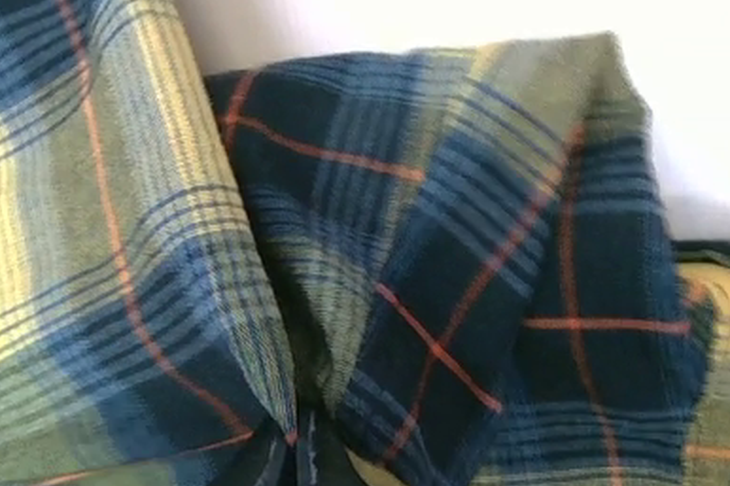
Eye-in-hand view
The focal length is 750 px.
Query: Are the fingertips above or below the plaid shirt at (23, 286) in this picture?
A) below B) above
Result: A
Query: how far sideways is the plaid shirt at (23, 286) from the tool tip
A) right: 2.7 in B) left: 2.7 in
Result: B
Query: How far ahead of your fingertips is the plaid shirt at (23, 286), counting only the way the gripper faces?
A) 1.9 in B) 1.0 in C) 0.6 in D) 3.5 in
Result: A
